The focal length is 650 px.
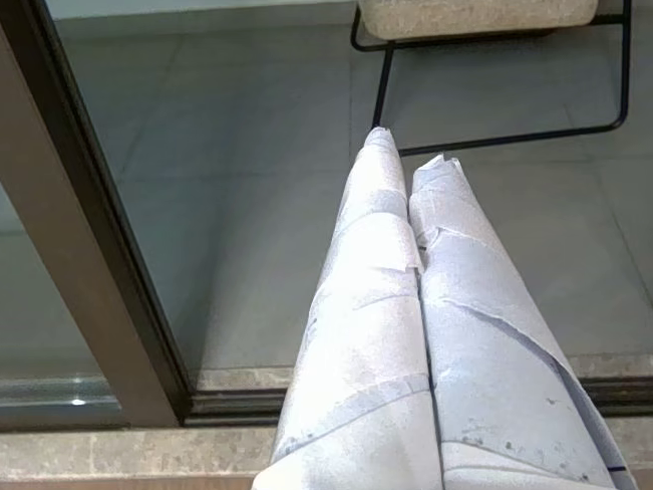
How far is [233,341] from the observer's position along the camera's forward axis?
51.60 inches

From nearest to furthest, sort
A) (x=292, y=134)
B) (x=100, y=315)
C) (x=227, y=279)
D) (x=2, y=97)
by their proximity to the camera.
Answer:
1. (x=2, y=97)
2. (x=100, y=315)
3. (x=227, y=279)
4. (x=292, y=134)

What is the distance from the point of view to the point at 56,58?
0.715 m

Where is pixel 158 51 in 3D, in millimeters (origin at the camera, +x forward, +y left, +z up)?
(2130, 542, 629)

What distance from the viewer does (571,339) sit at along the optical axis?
123.8 cm

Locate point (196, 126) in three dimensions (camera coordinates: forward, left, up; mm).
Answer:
(1831, 361, 333)

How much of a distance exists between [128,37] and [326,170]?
101.2 cm

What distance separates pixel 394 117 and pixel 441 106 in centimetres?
13.9

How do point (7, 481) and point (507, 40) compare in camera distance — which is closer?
point (7, 481)

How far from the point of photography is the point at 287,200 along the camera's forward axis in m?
1.585

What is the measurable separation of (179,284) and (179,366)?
34.0cm

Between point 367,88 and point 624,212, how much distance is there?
0.802 metres

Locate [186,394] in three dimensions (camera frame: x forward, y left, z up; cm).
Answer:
(114.8, 24.2, -25.8)

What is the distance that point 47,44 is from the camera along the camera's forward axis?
697 millimetres

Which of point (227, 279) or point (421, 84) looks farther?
point (421, 84)

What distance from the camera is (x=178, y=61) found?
2079mm

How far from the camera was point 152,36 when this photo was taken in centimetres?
220.1

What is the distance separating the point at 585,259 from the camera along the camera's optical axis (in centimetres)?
137.7

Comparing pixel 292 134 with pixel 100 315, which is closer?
pixel 100 315

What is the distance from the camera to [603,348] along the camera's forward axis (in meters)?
1.217

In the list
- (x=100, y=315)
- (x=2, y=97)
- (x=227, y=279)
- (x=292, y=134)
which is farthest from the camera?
(x=292, y=134)

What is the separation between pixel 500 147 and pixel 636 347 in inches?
25.59

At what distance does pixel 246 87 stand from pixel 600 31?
1117 millimetres
